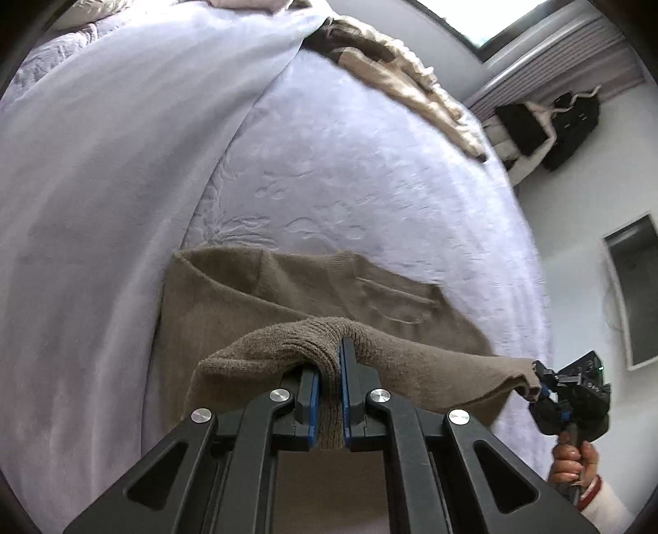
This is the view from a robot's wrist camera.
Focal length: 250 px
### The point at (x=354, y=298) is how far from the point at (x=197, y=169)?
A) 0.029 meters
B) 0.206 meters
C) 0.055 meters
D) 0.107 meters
B

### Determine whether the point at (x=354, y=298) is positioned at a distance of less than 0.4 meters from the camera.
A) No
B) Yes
B

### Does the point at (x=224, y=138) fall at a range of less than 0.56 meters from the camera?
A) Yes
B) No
A

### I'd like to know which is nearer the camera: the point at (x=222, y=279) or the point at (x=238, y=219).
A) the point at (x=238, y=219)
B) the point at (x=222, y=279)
B

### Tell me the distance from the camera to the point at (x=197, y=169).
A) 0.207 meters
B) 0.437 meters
A

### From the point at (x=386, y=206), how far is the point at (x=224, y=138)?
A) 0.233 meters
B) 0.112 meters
A

